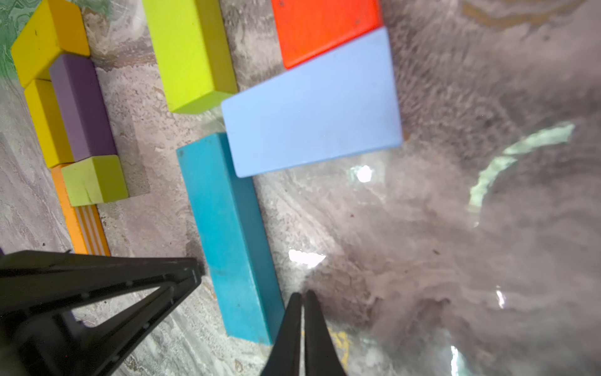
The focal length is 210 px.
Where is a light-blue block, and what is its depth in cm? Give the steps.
Position in the image: (222, 196)
Edges: (206, 137), (263, 343)
Span in the image = √((263 - 206)² + (343 - 137)²) = 214 px
Real span ≈ 8.9 cm
Depth = focal length × real span / span in the image = 210 × 8.9 / 214 = 8.7 cm
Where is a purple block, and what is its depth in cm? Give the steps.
Position in the image: (74, 77)
Edges: (60, 112), (103, 100)
Span in the image = √((103 - 60)² + (112 - 100)²) = 45 px
Real span ≈ 2.9 cm
Depth = focal length × real span / span in the image = 210 × 2.9 / 45 = 13.5 cm
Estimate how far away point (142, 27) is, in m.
0.115
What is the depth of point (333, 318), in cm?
9.4
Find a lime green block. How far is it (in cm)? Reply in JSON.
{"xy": [186, 29], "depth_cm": 8.2}
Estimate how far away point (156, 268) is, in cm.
11.2
